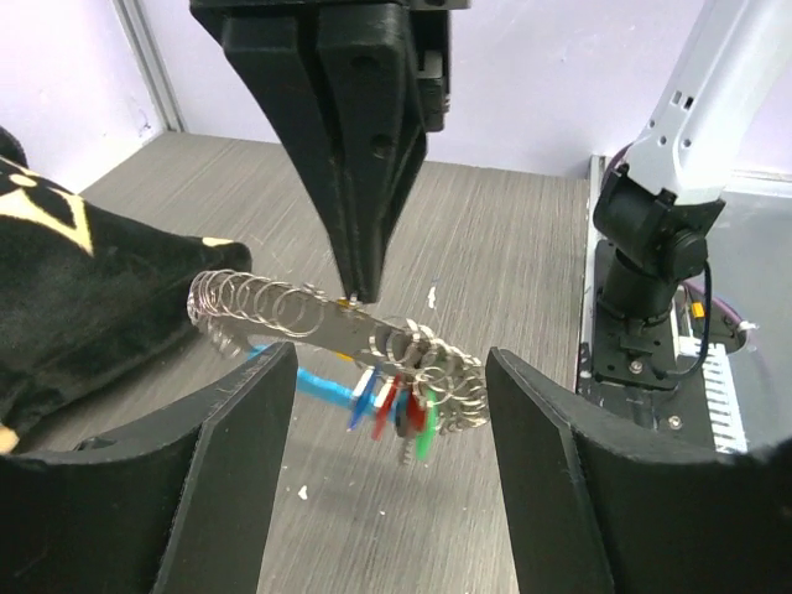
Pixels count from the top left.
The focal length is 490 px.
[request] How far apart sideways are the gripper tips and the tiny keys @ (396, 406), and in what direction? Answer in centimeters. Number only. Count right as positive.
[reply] 0.2
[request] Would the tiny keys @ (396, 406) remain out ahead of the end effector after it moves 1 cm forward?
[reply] yes
